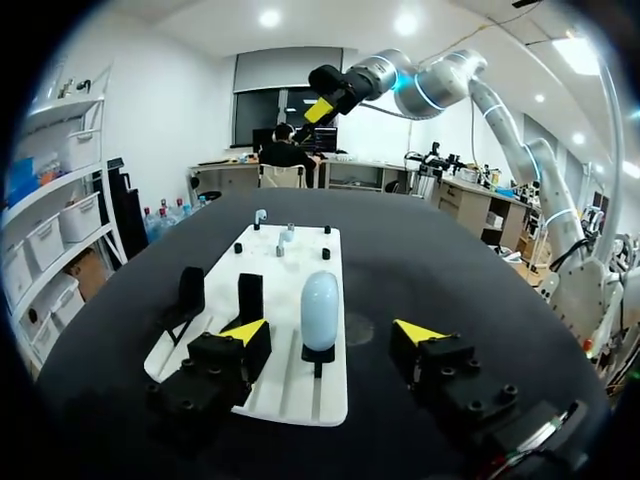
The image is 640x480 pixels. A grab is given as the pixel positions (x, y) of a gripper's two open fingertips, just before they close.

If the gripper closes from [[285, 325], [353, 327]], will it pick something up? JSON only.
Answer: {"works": true}

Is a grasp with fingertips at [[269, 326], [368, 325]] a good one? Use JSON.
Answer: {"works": true}

